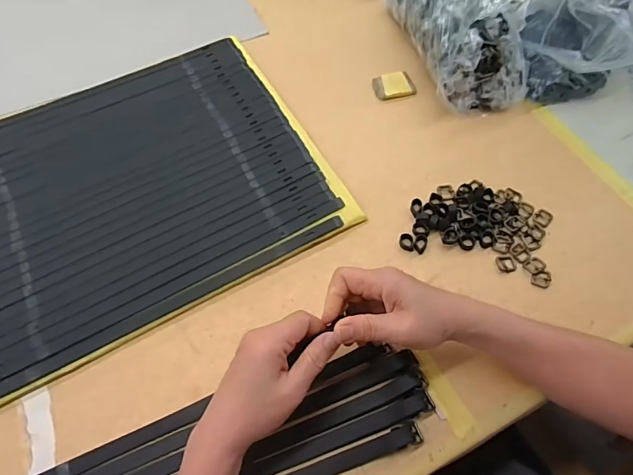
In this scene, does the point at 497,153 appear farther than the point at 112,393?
Yes

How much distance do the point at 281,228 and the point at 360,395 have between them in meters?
0.21

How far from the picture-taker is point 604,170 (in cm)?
52.7

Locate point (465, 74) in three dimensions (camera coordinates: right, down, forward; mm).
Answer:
(200, -218, 558)

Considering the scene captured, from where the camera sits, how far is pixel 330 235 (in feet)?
1.66

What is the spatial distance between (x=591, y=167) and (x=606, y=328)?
0.735 ft

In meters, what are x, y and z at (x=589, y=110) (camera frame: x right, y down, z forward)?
(0.395, -0.184, 0.586)

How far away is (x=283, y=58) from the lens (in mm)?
670

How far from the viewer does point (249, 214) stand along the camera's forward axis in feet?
1.71

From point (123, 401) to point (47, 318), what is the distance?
128 millimetres

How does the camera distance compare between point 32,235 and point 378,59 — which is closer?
point 32,235

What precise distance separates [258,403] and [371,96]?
460mm

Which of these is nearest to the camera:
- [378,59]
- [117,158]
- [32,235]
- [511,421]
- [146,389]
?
[511,421]

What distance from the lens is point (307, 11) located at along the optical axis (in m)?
0.73

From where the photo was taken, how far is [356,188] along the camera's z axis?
1.771 ft

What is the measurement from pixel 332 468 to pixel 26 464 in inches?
11.35

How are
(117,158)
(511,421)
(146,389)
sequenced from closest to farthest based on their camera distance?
1. (511,421)
2. (146,389)
3. (117,158)

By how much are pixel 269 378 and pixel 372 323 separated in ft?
0.32

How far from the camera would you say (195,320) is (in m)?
0.47

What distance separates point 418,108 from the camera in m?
0.61

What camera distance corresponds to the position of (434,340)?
0.35 metres

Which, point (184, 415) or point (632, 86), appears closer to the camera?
point (184, 415)

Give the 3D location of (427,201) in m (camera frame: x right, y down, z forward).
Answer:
(0.139, -0.044, 0.515)
